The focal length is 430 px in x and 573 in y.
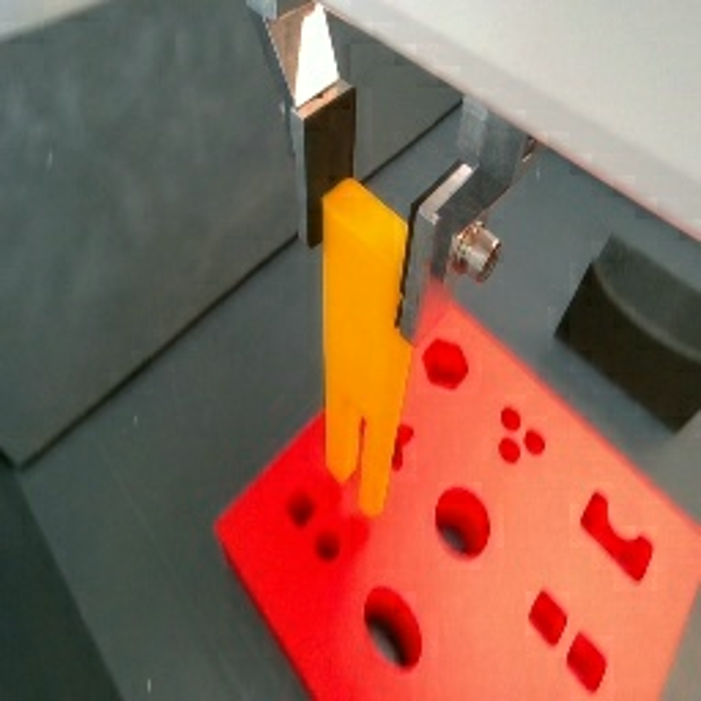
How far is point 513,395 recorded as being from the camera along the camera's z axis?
320 millimetres

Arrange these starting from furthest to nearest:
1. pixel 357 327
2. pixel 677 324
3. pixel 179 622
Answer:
pixel 677 324 → pixel 179 622 → pixel 357 327

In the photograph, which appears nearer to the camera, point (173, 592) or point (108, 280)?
point (173, 592)

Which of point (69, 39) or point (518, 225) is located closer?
point (69, 39)

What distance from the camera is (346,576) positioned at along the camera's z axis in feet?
0.841

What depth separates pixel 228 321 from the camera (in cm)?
40.4

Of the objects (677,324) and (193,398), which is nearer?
(193,398)

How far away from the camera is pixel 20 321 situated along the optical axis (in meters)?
0.322

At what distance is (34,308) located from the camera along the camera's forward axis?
0.327 metres

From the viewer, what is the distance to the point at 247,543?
0.264 m

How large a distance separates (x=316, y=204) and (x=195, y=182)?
0.286m

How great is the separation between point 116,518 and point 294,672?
6.12 inches

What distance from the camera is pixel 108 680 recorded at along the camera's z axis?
0.262 metres

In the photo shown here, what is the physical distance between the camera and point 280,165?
442mm

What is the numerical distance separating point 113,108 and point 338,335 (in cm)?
29.5

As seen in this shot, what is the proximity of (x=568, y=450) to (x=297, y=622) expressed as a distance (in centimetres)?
20.4

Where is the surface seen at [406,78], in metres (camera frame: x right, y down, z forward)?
(0.081, -0.259, 0.535)

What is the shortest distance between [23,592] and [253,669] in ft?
0.448

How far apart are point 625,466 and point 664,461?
9.5 centimetres

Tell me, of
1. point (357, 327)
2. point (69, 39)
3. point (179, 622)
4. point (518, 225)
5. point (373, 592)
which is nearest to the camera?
point (357, 327)

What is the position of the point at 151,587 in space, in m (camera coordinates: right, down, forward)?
(-0.131, 0.121, 0.294)

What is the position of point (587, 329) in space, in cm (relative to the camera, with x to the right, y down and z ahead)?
(22.3, -1.6, 38.8)

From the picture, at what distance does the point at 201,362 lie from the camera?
382 mm
